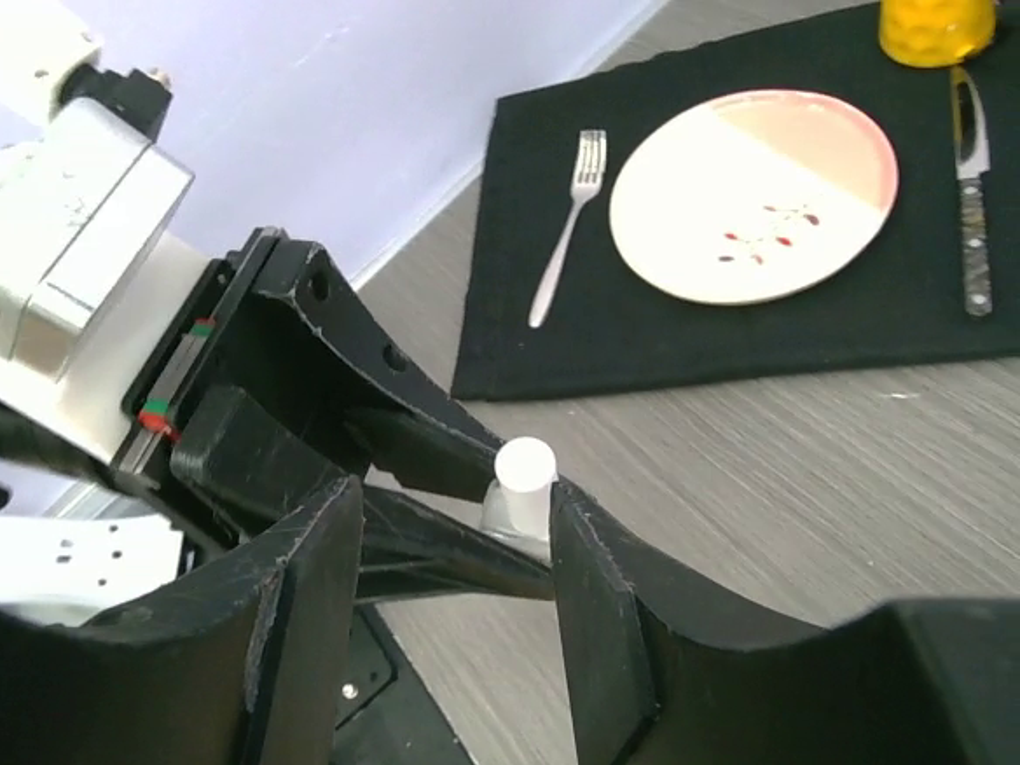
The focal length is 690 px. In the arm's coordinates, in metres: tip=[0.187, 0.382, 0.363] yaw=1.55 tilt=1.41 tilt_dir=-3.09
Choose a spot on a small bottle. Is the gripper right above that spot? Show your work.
Small bottle: at (517, 502)
Spot straight below the gripper: (682, 698)
Gap right in the image: about 0.005 m (measured in the arm's xy plane; from this camera angle, the point appears left of the landing spot)
Gap up in the image: about 0.010 m
Image right, in the arm's axes = (cos(yaw), sin(yaw)) = (cos(1.55), sin(1.55)) = (0.021, 1.000)
Image up, in the arm's axes = (-sin(yaw), cos(yaw)) = (-1.000, 0.021)
Move = gap right * image right + gap up * image up = 0.005 * (0.021, 1.000) + 0.010 * (-1.000, 0.021) = (-0.010, 0.005) m
New position = tip + move = (0.187, 0.382) + (-0.010, 0.005) = (0.177, 0.387) m
Distance to move = sqrt((-0.010)^2 + 0.005^2) = 0.011 m
Lined up (within 0.02 m)? 0.011 < 0.02, so yes
